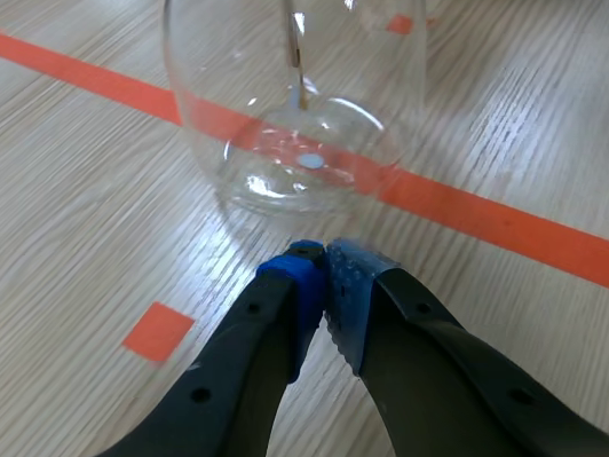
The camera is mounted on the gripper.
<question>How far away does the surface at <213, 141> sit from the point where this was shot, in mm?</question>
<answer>221</answer>
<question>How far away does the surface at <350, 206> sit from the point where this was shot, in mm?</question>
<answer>187</answer>
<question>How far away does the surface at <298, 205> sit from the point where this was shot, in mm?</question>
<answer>191</answer>
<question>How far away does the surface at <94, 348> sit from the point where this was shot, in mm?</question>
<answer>162</answer>
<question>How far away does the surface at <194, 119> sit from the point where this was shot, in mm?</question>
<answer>232</answer>
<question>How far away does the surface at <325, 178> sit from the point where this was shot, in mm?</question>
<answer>198</answer>
